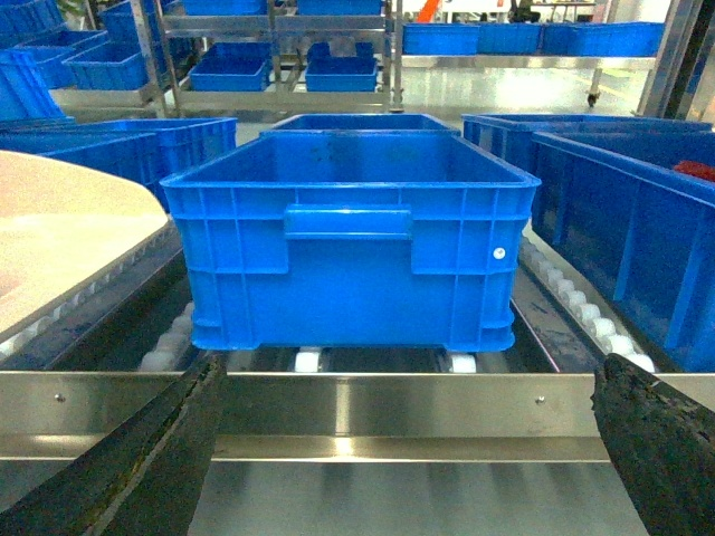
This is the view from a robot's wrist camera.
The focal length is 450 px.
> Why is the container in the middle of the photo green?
It isn't green; the container in the middle is blue.
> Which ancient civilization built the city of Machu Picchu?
The Inca
> What's the straight distance from the tray at pixel 352,296 over to the blue crate at pixel 352,251? [centimeters]
4.5
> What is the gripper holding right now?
Nothing
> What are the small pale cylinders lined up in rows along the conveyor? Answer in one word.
Rollers
